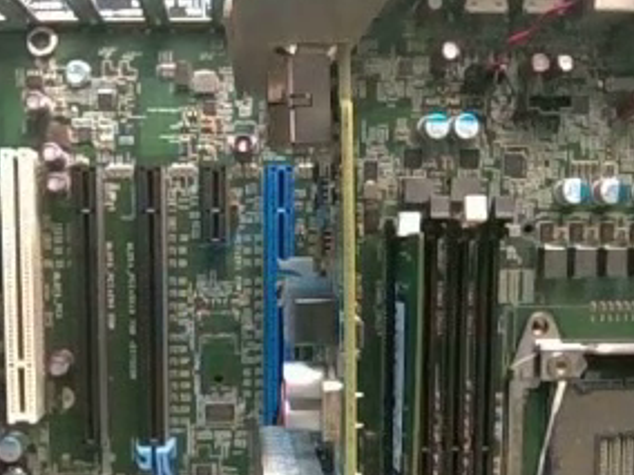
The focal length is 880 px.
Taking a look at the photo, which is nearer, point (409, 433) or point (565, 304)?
point (409, 433)

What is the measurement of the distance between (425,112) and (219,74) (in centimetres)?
6.8

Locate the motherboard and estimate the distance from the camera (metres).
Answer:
(617,148), 0.300 metres

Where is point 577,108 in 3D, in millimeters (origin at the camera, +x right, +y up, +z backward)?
(85, 42, -298)

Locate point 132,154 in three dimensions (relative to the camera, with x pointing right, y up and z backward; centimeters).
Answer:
(-6.0, 2.6, -28.4)

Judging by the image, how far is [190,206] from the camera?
28.6cm

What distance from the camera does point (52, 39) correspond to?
0.280m

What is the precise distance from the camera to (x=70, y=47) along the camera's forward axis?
28.1 centimetres

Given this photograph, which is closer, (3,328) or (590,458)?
(3,328)

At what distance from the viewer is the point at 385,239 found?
0.957 ft

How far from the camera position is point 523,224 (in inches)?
11.69

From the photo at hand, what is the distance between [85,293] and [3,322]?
0.094ft

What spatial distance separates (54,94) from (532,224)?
0.161 m

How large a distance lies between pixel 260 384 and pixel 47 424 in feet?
0.234

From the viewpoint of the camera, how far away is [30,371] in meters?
0.269

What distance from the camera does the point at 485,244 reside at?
29.1 cm

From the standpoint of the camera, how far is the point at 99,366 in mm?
281
